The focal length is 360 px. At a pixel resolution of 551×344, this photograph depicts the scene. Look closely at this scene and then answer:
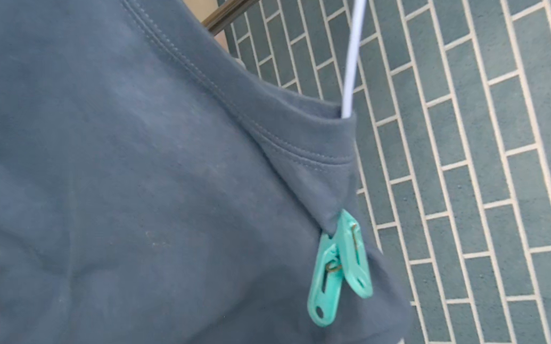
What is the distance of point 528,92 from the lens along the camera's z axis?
1.530 ft

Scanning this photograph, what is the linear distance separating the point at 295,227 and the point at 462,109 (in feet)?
1.475

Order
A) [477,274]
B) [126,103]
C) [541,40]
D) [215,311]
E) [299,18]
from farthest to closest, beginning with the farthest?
[299,18]
[477,274]
[541,40]
[215,311]
[126,103]

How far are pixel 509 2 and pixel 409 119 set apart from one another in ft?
0.587

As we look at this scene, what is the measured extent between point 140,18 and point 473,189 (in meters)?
0.505

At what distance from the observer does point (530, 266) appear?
473 mm

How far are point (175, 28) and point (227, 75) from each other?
25 mm

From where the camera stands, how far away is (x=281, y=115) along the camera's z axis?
0.146 metres

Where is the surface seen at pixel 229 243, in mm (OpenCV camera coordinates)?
(-21, 31, 164)

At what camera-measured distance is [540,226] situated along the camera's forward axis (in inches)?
18.29

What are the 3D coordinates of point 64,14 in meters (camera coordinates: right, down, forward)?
(-0.081, -0.056, 0.145)

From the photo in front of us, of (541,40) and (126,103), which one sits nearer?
(126,103)

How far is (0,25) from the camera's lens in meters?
0.149

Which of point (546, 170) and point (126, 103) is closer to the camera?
point (126, 103)

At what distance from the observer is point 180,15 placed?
0.461ft

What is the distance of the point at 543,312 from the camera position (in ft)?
1.528

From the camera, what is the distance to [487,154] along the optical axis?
498 millimetres

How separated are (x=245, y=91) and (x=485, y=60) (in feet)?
1.539

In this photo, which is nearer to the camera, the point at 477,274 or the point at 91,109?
the point at 91,109

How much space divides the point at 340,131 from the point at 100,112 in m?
0.103

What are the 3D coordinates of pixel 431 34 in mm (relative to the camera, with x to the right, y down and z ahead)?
(226, -182, 535)

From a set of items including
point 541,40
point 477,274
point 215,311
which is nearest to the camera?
point 215,311

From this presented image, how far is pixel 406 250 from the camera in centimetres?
57.4
